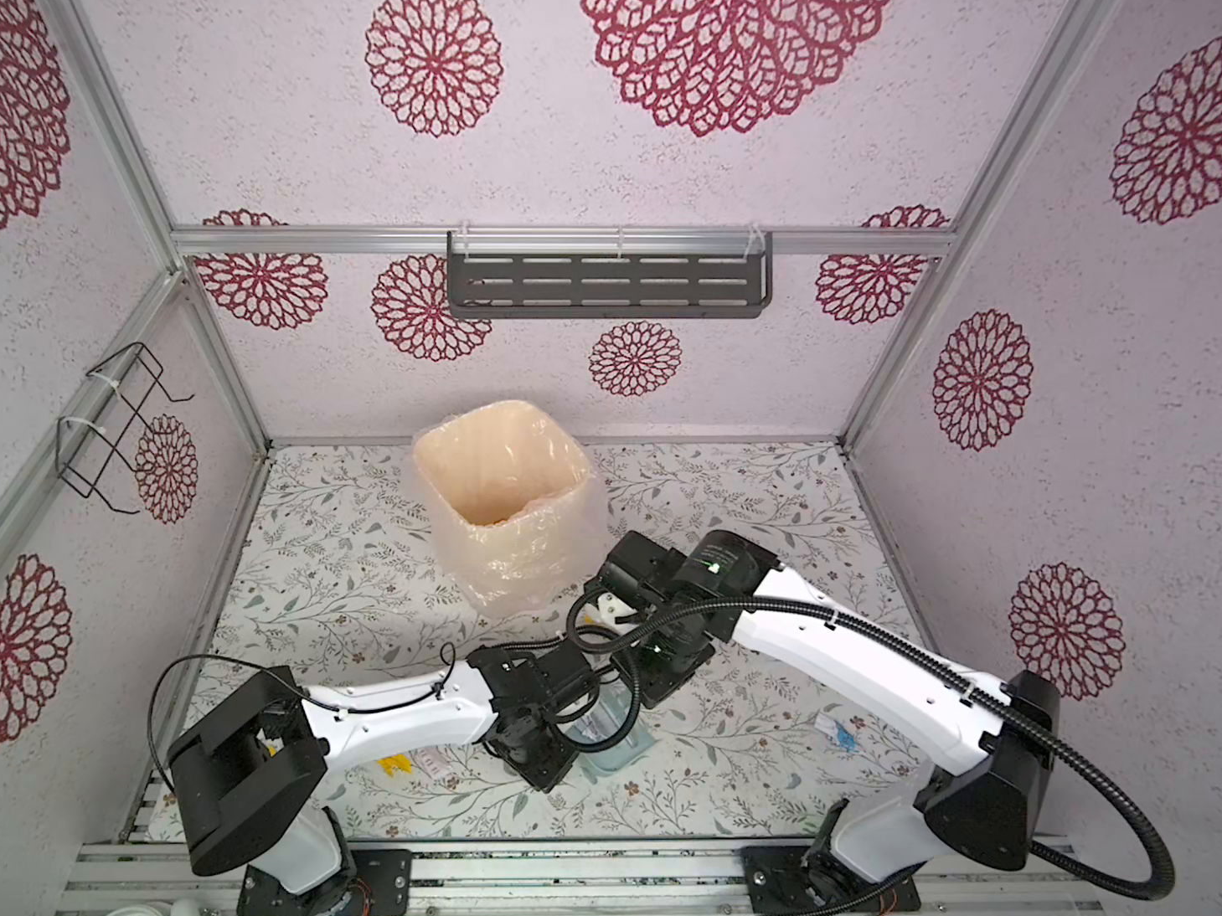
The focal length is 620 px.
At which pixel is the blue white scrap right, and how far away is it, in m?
(831, 727), 0.869 m
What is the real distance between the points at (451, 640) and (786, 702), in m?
0.507
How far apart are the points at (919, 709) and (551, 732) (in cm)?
38.2
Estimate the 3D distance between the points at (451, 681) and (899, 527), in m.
0.968
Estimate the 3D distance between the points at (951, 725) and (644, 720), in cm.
50.8
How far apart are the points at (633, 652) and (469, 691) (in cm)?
18.7
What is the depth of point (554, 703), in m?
0.670
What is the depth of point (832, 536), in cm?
110.1
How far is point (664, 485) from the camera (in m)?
1.176
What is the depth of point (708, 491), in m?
1.165
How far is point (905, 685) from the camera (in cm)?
44.7
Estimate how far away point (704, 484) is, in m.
1.178
